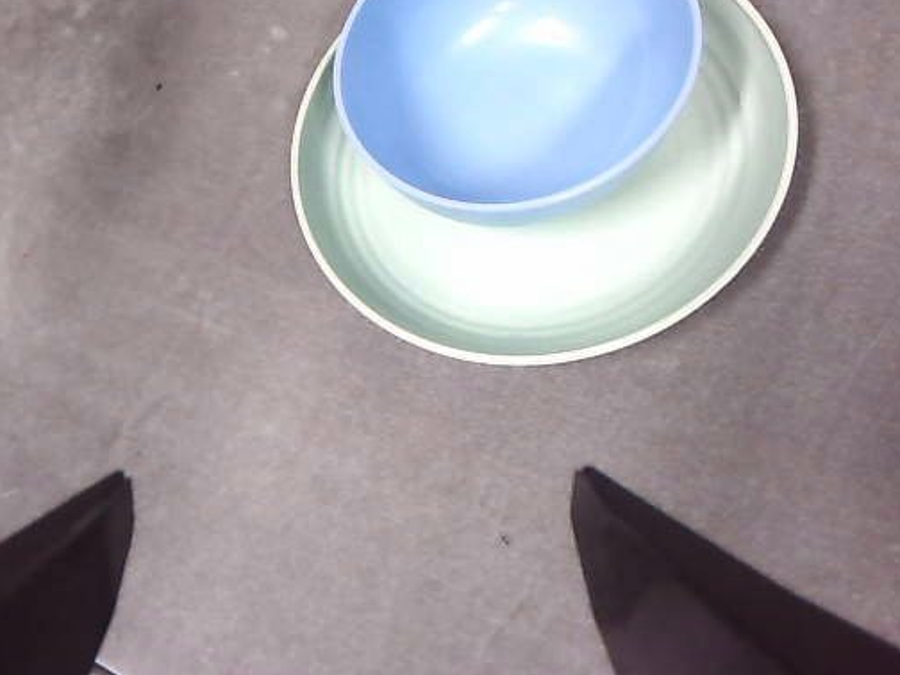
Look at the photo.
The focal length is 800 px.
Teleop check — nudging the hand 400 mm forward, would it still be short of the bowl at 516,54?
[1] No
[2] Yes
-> [1] No
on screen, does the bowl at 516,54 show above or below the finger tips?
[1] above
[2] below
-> [1] above
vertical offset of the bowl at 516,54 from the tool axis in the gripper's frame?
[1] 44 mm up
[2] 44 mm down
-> [1] 44 mm up
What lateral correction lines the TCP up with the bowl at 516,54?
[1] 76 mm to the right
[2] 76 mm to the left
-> [1] 76 mm to the right
